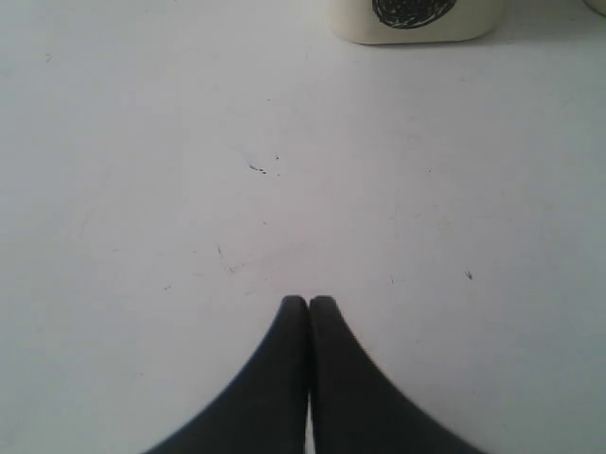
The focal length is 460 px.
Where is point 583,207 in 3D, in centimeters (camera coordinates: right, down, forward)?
(16.4, 0.1, 27.4)

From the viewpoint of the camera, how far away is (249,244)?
0.882 ft

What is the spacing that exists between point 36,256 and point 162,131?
124 millimetres

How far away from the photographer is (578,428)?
0.633 ft

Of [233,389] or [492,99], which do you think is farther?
[492,99]

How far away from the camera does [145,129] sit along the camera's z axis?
0.352 m

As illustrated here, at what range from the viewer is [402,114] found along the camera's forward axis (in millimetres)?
345

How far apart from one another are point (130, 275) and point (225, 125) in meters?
0.139

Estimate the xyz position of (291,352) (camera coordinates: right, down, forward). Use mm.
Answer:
(-2, 27, 88)

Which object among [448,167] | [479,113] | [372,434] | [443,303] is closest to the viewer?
[372,434]

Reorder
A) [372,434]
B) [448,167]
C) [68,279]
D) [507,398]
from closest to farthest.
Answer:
1. [372,434]
2. [507,398]
3. [68,279]
4. [448,167]

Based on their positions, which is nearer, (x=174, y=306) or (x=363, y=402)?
(x=363, y=402)

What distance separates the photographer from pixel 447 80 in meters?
0.371

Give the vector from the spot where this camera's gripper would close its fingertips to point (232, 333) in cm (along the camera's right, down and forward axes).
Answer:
(-3.6, 3.1, 11.1)

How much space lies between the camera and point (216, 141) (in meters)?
0.337

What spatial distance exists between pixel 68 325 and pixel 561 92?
0.363 m

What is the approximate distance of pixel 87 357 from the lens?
8.96 inches

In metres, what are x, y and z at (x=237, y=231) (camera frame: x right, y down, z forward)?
(-0.038, 0.015, 0.276)

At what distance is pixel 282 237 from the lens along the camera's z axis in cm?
27.1

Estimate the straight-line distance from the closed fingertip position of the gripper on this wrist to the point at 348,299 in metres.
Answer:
0.123

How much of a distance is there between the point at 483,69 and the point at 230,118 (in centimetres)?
20.7

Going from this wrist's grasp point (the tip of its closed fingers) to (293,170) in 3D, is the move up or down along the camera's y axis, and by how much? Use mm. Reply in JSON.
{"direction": "up", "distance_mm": 55}

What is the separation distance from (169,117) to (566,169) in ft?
0.915

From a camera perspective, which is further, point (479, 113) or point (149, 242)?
point (479, 113)

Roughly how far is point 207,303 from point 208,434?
7.31 inches

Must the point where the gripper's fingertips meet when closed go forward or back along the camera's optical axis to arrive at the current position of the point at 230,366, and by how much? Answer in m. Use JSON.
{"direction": "forward", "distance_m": 0.100}

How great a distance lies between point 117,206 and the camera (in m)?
0.297
